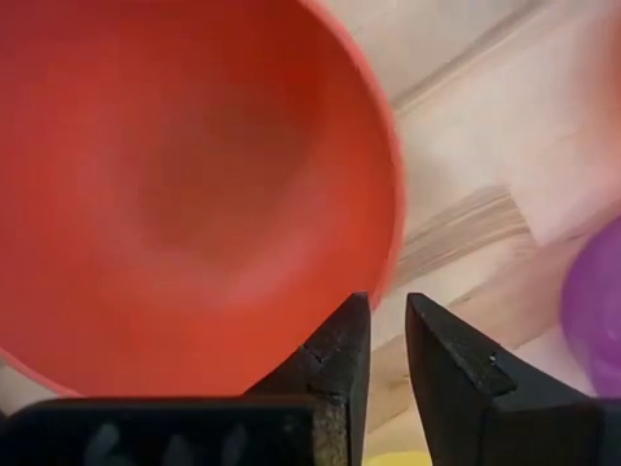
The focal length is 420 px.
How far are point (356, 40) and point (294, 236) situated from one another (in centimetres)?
9.1

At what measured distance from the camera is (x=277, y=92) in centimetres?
18.2

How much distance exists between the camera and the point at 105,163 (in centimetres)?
19.5

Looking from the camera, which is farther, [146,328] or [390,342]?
[390,342]

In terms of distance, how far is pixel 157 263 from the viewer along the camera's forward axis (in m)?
0.207

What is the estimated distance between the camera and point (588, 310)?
8.06 inches

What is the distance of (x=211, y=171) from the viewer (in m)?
0.198

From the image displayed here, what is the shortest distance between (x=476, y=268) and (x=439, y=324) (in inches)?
5.24

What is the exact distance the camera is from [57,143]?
0.184 metres

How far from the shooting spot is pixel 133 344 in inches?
7.35

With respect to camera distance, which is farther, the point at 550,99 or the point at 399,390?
the point at 399,390

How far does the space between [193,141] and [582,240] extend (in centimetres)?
19.4

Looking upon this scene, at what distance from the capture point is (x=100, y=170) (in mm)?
195

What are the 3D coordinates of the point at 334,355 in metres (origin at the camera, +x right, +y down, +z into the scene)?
(0.004, 0.021, 0.071)

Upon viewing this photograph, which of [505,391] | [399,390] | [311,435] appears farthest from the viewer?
[399,390]

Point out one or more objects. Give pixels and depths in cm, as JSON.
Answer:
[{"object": "red bowl", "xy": [166, 181], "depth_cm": 20.0}]

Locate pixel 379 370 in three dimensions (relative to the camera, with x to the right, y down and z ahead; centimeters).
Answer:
(3.7, 7.3, 21.9)
